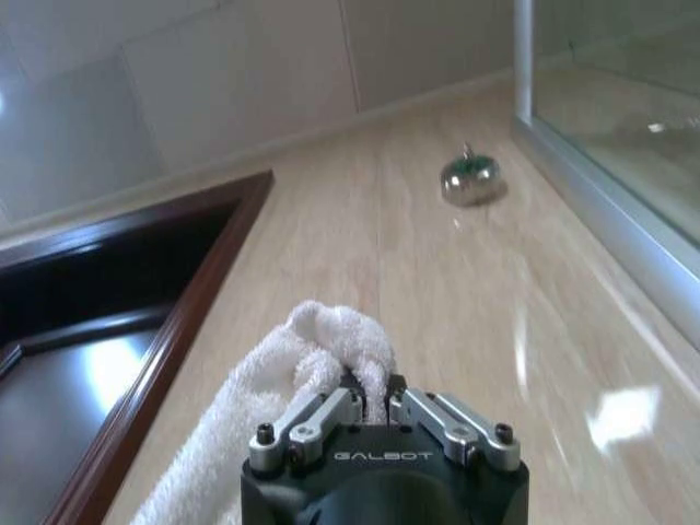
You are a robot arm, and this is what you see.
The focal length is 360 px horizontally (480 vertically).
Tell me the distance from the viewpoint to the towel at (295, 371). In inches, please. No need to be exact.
approximately 8 inches
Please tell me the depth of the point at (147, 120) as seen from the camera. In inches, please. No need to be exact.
approximately 40 inches
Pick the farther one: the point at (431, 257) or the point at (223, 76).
the point at (223, 76)
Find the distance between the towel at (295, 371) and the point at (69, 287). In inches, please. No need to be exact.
approximately 37 inches
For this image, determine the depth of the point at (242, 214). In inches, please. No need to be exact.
approximately 27 inches
